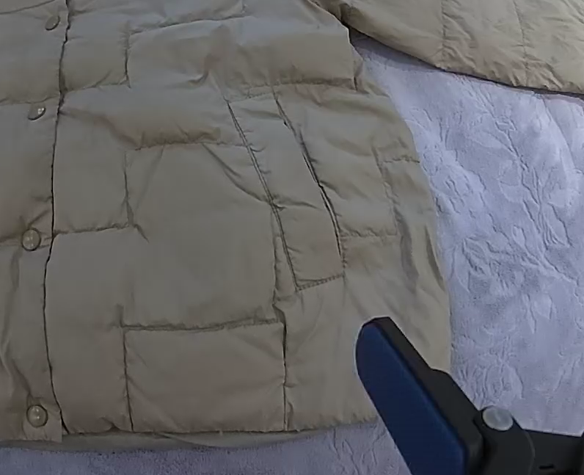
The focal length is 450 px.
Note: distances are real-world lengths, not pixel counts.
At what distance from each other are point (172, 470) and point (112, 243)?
0.539 ft

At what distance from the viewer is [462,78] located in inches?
15.47

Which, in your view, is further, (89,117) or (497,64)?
(497,64)

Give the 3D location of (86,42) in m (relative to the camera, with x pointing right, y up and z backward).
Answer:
(-0.165, 0.164, -0.324)

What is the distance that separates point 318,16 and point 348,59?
0.046m

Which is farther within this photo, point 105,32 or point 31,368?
point 105,32

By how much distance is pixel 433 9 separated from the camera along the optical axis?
15.01 inches

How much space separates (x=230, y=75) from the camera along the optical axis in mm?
329

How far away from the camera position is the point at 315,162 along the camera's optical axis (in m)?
0.322

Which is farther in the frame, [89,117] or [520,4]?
[520,4]

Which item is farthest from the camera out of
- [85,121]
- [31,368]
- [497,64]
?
[497,64]

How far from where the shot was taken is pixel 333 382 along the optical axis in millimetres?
286

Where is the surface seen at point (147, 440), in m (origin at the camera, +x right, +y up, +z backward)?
(-0.088, -0.136, -0.268)

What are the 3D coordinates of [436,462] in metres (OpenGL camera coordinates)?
(0.032, -0.045, -0.081)

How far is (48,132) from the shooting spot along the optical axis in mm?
297

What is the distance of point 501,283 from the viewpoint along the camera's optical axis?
0.352m

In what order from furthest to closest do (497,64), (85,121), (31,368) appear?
(497,64)
(85,121)
(31,368)

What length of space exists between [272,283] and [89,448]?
0.170 m

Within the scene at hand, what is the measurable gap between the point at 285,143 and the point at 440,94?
0.551 ft

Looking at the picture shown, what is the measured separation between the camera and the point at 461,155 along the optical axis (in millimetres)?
374

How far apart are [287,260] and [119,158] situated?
136 mm

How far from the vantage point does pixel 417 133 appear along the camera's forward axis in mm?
372

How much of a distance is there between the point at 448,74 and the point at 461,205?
0.126 metres
